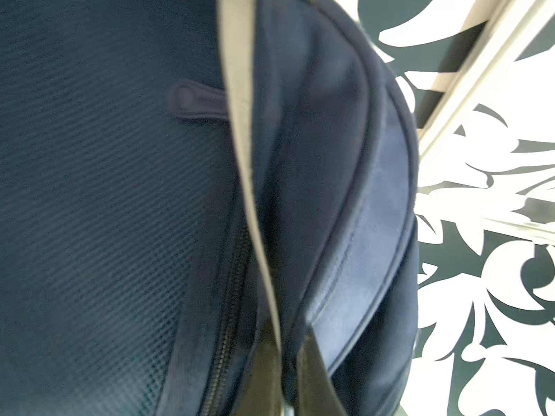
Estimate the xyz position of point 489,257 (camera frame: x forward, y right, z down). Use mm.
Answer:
(639, 588, 128)

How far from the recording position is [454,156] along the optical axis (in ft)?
1.462

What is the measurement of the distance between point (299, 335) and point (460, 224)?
795mm

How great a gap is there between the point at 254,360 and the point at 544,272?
35.15 inches

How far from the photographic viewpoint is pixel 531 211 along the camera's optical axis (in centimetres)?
54.5

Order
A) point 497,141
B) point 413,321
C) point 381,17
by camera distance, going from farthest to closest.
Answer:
point 497,141
point 381,17
point 413,321

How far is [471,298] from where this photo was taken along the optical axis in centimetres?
62.5

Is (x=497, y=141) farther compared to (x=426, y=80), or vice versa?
(x=497, y=141)

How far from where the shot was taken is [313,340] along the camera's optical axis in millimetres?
79

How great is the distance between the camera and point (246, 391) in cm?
6.1

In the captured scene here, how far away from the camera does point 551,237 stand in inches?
23.38

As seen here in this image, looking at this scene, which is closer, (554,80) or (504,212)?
(554,80)

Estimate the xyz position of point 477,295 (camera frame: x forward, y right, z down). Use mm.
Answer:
(623, 539, 219)

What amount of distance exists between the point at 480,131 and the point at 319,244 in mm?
453

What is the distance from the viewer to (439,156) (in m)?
0.460

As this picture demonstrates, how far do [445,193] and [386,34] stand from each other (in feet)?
1.478

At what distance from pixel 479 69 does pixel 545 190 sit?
38.6cm

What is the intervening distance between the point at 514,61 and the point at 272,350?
0.389 metres

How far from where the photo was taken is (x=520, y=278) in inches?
24.03

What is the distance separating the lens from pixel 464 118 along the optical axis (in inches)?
13.90

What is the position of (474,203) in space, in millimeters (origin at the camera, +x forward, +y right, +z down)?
(586, 503, -10)

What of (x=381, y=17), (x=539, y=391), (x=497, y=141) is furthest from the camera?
(x=539, y=391)

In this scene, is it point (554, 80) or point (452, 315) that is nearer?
point (554, 80)
